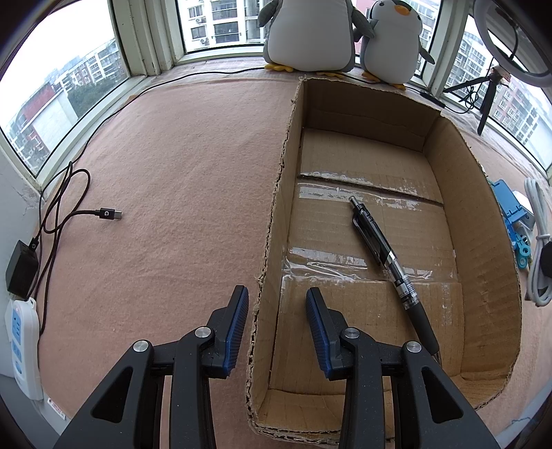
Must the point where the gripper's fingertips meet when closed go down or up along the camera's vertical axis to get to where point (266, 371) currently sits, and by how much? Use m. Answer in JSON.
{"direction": "down", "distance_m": 0.035}

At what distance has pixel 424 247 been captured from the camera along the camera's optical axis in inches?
5.81

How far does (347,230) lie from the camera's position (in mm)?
155

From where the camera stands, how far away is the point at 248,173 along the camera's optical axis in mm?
186

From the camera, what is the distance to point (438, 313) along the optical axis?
120mm

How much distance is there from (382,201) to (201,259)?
0.16m

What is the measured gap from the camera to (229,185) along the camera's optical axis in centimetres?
17.9

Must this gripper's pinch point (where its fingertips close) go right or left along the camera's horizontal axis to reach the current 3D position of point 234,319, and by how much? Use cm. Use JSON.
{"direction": "left", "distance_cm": 1.9}

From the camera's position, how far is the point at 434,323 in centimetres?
11.7

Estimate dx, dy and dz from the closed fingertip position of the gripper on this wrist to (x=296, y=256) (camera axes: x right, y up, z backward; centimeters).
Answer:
(1.4, 2.0, -1.6)

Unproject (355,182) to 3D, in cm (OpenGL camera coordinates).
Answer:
(7.0, 4.6, -17.6)

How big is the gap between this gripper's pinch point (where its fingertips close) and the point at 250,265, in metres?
0.03

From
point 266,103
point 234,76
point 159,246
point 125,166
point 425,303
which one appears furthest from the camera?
point 234,76

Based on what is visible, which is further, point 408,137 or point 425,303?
point 408,137

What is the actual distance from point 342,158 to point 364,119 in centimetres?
5.9

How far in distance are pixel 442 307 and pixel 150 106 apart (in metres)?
0.47

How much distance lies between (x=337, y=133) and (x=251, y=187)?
0.386 feet

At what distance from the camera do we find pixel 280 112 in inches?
9.31

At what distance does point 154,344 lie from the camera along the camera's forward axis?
118mm

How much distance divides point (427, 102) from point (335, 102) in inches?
13.31

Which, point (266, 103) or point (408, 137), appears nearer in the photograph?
point (408, 137)

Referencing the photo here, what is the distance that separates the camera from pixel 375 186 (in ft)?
0.57

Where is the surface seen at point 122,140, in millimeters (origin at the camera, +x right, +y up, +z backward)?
(-226, 139, -228)

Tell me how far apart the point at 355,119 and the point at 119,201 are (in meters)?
0.26

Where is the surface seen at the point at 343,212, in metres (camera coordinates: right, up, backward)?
(0.052, 0.018, -0.163)

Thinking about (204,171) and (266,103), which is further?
(266,103)

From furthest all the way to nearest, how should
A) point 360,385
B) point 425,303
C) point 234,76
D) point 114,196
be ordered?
point 234,76, point 114,196, point 425,303, point 360,385
